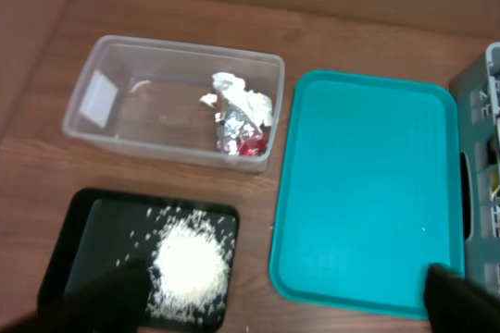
If you pull the black tray seen at 106,214 toward the centre of the photo, on which side of it are you, left or right? right
Nudging the teal tray seen at 368,220 so it sits further from the image's vertical centre line means moving it which way, left or right? right
